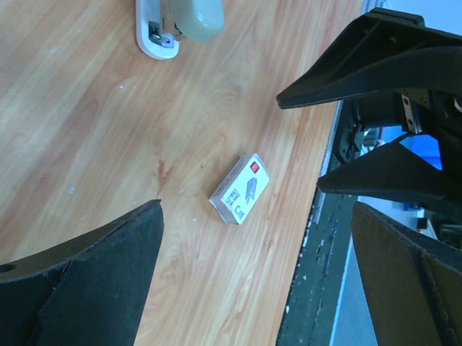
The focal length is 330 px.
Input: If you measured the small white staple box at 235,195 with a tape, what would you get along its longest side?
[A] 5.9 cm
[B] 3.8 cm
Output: A
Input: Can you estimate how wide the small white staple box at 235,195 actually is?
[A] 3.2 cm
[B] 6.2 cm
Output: A
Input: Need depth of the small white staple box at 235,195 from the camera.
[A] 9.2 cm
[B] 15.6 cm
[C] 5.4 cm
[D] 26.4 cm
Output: D
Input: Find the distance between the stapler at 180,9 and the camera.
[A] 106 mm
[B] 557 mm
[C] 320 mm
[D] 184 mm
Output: D
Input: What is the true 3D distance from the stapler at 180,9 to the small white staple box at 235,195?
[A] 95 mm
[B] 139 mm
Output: B
